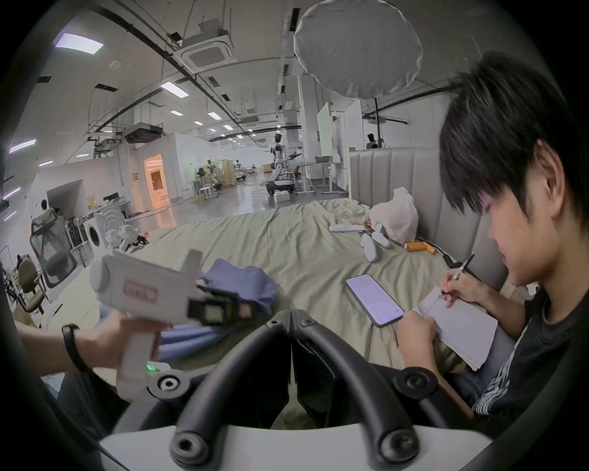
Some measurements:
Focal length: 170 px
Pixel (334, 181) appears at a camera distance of 4624 millimeters.
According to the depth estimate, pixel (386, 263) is 485 millimeters from the camera.
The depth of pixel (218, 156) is 6764 millimeters.
